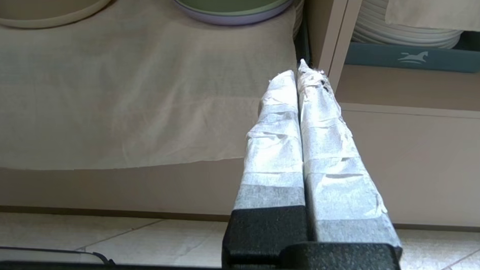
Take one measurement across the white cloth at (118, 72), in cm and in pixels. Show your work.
Physical span ≈ 24.7 cm
Endpoints: (117, 0), (121, 167)
Span in pixels = √((121 − 117)² + (167 − 0)²) = 167 px
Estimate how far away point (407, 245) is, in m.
0.703
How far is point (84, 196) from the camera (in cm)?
65.2
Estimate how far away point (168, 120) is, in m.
0.445
